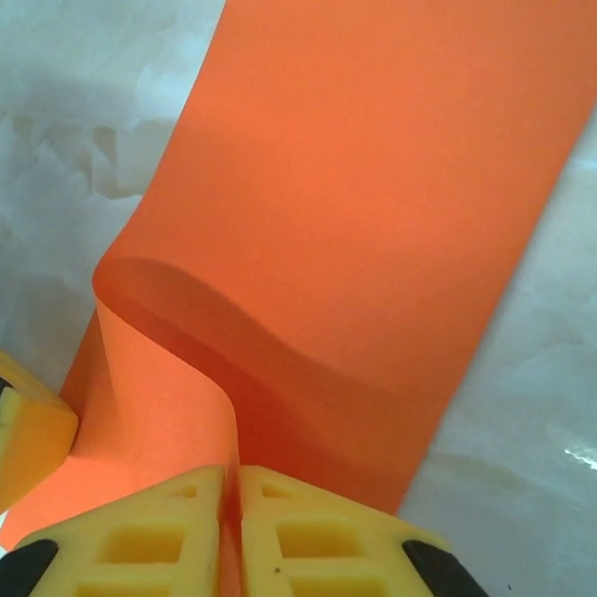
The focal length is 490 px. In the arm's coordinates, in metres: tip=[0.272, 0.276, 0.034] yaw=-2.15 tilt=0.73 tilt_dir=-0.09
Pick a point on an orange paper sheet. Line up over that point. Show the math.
Orange paper sheet: pixel (391, 187)
Going straight down, the gripper lands at: (272, 469)
Gap right in the picture ≈ 0.031 m
Gap up in the picture ≈ 0.064 m
Picture right, in the arm's axes = (cos(yaw), sin(yaw)) = (cos(-2.15), sin(-2.15)) = (-0.547, -0.837)
Picture up, in the arm's axes = (-sin(yaw), cos(yaw)) = (0.837, -0.547)
Move = gap right × picture right + gap up × picture up = 0.031 × (-0.547, -0.837) + 0.064 × (0.837, -0.547) = (0.037, -0.061) m
Target = tip + move = (0.272, 0.276) + (0.037, -0.061) = (0.309, 0.215) m
Length of the move = √(0.037² + (-0.061)²) = 0.071 m
Already lined up (within 0.02 m)? 0.071 ≥ 0.02, so no
